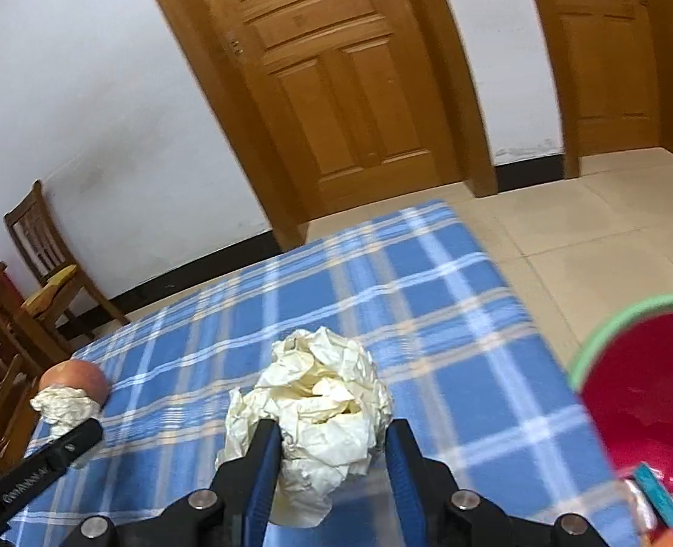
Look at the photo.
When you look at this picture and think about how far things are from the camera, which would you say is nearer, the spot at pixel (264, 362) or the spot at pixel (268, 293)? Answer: spot at pixel (264, 362)
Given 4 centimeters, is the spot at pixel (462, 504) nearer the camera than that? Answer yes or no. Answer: No
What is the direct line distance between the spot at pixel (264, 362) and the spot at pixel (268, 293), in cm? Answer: 9.2
